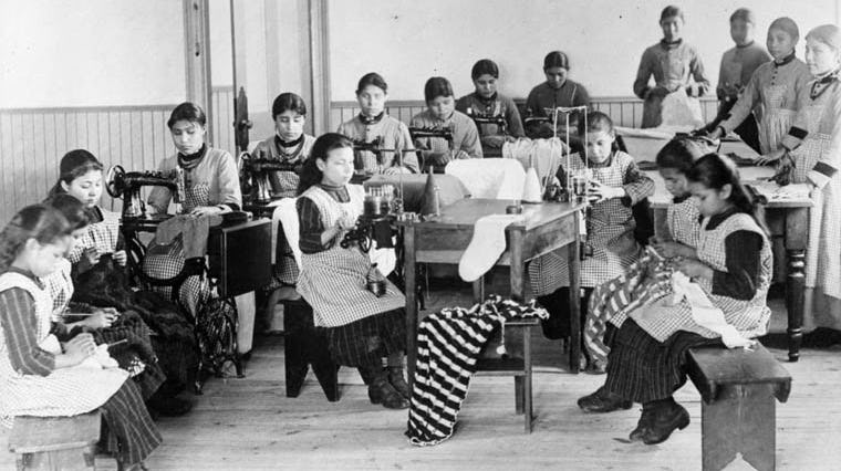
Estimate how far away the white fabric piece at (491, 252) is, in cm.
426.6
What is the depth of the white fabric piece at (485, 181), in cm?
538.7
